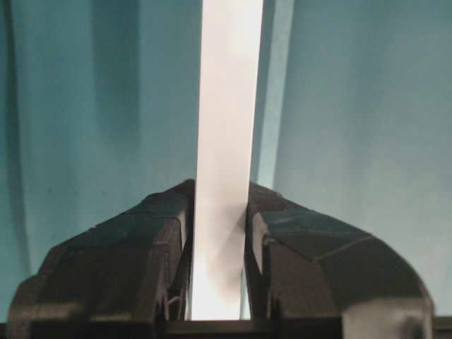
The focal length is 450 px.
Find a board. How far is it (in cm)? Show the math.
Position in the image: (226, 106)
Edges: (197, 158), (250, 161)
Span in pixels = √((250 − 197)² + (161 − 158)²) = 53 px
Real span ≈ 1.5 cm
Depth = focal length × real span ÷ span in pixels = 450 × 1.5 ÷ 53 = 12.7 cm
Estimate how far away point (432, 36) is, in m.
0.311
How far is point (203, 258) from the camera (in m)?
0.130
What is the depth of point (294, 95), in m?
0.327
